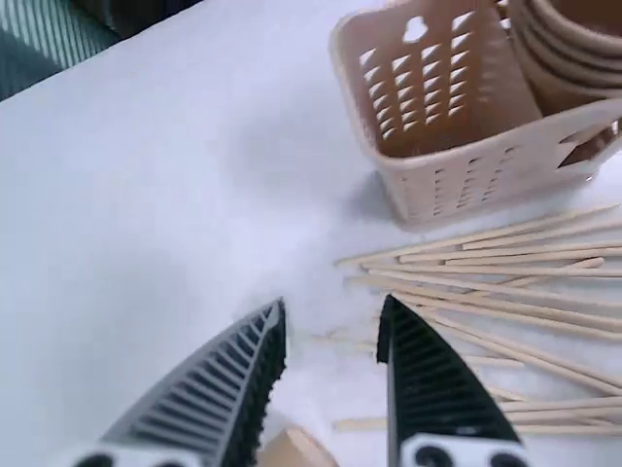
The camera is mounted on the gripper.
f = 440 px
[request] Between the spot at pixel (81, 249) and the spot at pixel (371, 51), which is further from where the shot was taken?
1) the spot at pixel (371, 51) 2) the spot at pixel (81, 249)
[reply] 2
[request] Depth estimate for the spot at pixel (33, 78), please.
1) 62.3 centimetres 2) 30.5 centimetres
[reply] 1
[request] How much further from the camera does the spot at pixel (109, 182) appear to be than the spot at pixel (445, 169)?
1) 19.8 centimetres 2) 10.4 centimetres
[reply] 1
[request] Compute the depth of the spot at pixel (416, 227) in camera coordinates.
1) 46.0 centimetres 2) 31.0 centimetres
[reply] 2
[request] Range to the spot at pixel (486, 293)?
1) 164.7 centimetres 2) 92.5 centimetres 3) 29.2 centimetres 4) 52.0 centimetres
[reply] 3
[request] What is the Euclidean distance between the spot at pixel (416, 227) and the spot at pixel (109, 182)?
1) 53.0 centimetres 2) 26.2 centimetres 3) 18.4 centimetres 4) 37.3 centimetres
[reply] 2
